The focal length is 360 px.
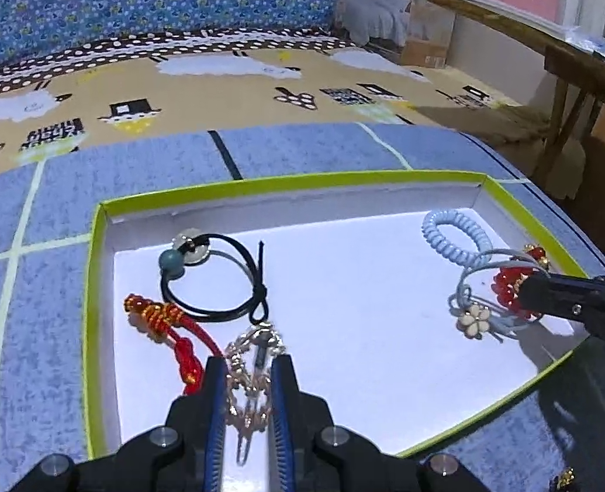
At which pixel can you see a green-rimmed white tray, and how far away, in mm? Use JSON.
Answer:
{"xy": [97, 246], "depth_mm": 146}

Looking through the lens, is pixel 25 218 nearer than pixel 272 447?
No

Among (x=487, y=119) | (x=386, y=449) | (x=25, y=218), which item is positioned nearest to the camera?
(x=386, y=449)

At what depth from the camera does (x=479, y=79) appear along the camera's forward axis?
1.177 metres

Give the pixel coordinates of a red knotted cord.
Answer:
(173, 326)

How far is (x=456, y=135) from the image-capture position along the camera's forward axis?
1.347 feet

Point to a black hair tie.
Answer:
(214, 275)

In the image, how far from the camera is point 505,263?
0.645ft

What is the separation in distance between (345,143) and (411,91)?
2.082 ft

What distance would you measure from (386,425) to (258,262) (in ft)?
0.318

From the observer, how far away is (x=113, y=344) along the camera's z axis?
0.448ft

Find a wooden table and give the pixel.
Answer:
[602,70]

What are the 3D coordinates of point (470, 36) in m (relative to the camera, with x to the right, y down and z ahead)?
(0.688, -0.817, 1.125)

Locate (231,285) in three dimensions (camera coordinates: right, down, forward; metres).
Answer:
(-0.035, 0.020, 0.174)

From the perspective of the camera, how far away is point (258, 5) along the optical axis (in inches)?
44.46

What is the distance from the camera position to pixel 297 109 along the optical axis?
0.580m

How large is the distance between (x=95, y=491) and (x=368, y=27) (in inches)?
56.53

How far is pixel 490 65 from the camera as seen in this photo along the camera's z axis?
1.112 metres

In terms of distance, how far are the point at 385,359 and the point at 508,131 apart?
78.1 cm

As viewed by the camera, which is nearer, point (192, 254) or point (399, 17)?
point (192, 254)

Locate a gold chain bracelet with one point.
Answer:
(252, 370)

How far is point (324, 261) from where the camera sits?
199 millimetres
